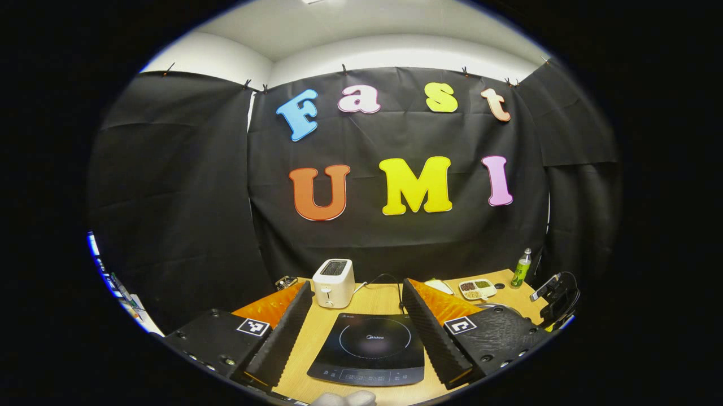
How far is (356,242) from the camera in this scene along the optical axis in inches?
32.32

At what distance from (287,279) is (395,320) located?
443 mm

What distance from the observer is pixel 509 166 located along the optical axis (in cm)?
68.3

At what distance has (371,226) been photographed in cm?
81.4

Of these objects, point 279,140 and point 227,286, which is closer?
point 227,286

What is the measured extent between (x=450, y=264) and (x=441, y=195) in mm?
386

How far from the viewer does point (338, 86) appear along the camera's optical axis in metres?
0.773

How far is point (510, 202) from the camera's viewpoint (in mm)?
706

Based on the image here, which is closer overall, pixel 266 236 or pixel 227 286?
pixel 227 286

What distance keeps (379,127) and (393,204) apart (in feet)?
1.386

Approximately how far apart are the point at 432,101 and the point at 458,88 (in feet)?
0.758

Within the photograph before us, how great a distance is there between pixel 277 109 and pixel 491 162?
1193 millimetres

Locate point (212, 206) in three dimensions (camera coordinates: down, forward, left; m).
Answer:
(0.006, 0.604, 0.658)

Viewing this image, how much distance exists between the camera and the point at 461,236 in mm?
757

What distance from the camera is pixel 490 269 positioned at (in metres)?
0.736

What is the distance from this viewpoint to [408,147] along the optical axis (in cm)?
77.2

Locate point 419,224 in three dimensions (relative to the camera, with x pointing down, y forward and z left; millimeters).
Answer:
(97, 787, -272)

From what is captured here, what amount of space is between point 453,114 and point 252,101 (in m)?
1.171

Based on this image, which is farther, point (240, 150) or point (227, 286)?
point (240, 150)

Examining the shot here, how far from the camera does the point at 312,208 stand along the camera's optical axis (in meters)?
0.832

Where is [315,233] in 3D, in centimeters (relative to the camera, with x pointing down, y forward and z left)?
(15.1, 83.5, 21.4)
